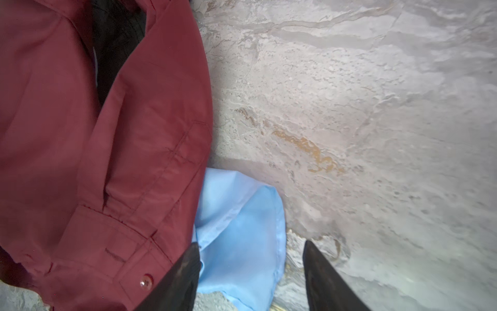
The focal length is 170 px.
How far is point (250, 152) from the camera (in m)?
0.18
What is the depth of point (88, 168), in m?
0.13
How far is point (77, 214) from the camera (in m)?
0.14
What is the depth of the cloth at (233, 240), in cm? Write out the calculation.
Physical size: about 8.0 cm
Edge pixels: (194, 236), (285, 246)
Apparent size = sqrt((285 - 194)^2 + (246 - 236)^2) = 92 px
Depth = focal length * physical size / apparent size = 170 * 8.0 / 92 = 14.8 cm
